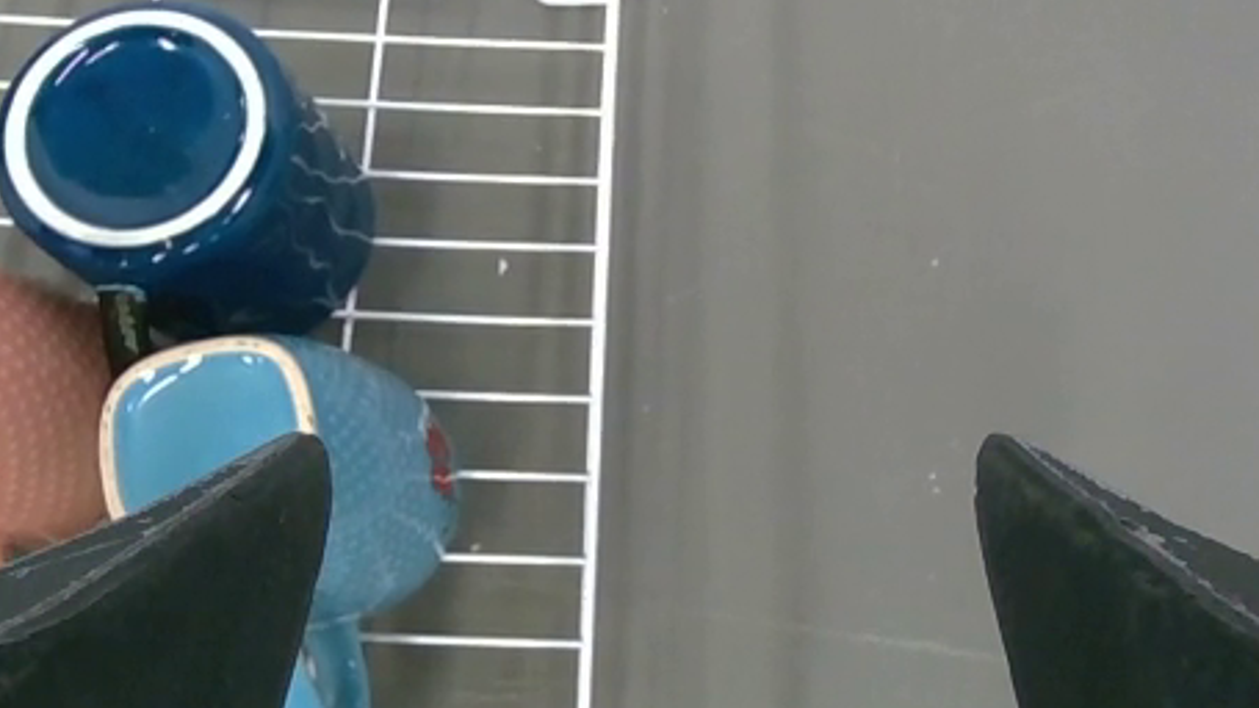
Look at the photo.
Would the dark blue mug @ (170,170) be narrow enough to fit between fingers spread 10cm apart? Yes or no? Answer: Yes
To get the teal mug @ (195,405) to the dark blue mug @ (170,170), which way does it have to go in the frame: down or up? Answer: Up
would the rack @ (446,23) travel farther from the camera or closer to it on its way to the dark blue mug @ (170,170)? Answer: Closer
On the screen, to get to the rack @ (446,23), which vertical direction does the teal mug @ (195,405) need to take? Answer: Up
The rack @ (446,23) stays put; if you carried the dark blue mug @ (170,170) there, would you move it right or left across the image? Answer: Right
camera-relative depth of the rack @ (446,23) versus the teal mug @ (195,405): closer or farther? Answer: Farther
Toward the teal mug @ (195,405): must the rack @ (446,23) shift left or right in the frame? Answer: Left
